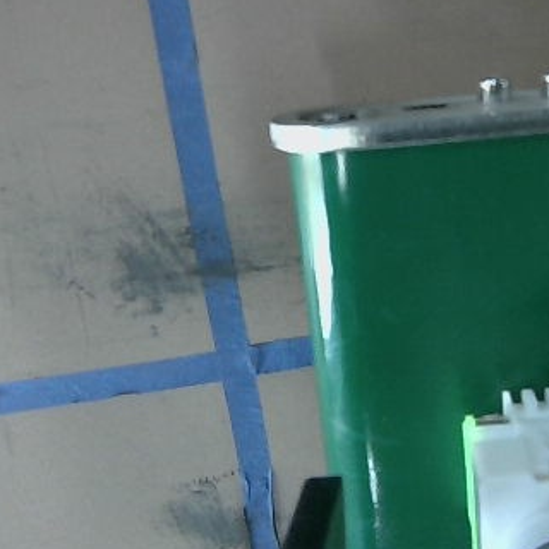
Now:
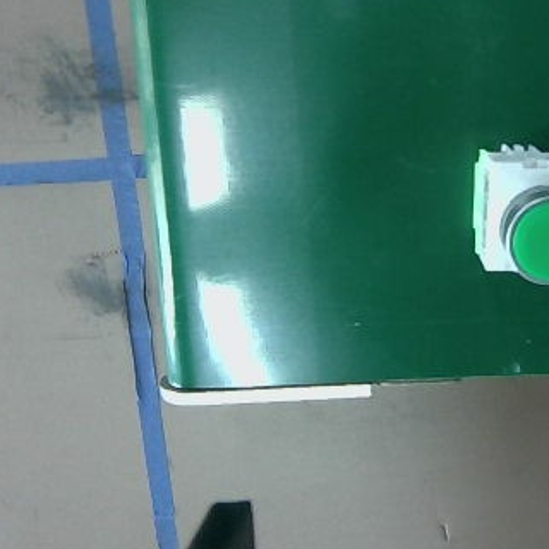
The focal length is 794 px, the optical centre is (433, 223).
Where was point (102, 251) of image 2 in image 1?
[212, 474]
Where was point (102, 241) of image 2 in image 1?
[212, 461]
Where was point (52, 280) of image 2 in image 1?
[145, 518]
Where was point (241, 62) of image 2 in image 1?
[479, 269]
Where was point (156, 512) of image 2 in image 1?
out of view
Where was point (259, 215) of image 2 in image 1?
hidden
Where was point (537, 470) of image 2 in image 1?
out of view
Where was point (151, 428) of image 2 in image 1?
out of view
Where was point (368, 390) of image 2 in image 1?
out of view
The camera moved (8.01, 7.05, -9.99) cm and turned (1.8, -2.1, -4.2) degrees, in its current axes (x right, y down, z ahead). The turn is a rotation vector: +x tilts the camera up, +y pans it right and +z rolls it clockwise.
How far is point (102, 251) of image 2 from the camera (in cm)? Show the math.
In image 1: (212, 474)
Lens distortion: small
With the camera's turn undone = (212, 474) rotated by (-1.8, 2.1, 4.2) degrees = (222, 483)
Shift in y = 483 − 251 = 232 px
Pixels from centre = 483 − 223 = 260 px
Depth = (focal length × move down − pixels from centre × move ahead) ÷ shift = (794 × 7.05 − 260 × (-9.99)) ÷ 232 = (5597.7 − (-2597.4)) ÷ 232 = 8195.1 ÷ 232 = 35.3 cm
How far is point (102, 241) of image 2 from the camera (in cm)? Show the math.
In image 1: (212, 461)
Lens distortion: small
With the camera's turn undone = (212, 461) rotated by (-1.8, 2.1, 4.2) degrees = (223, 470)
Shift in y = 470 − 241 = 229 px
Pixels from centre = 470 − 223 = 247 px
Depth = (focal length × move down − pixels from centre × move ahead) ÷ shift = (794 × 7.05 − 247 × (-9.99)) ÷ 229 = (5597.7 − (-2467.53)) ÷ 229 = 8065.23 ÷ 229 = 35.2 cm
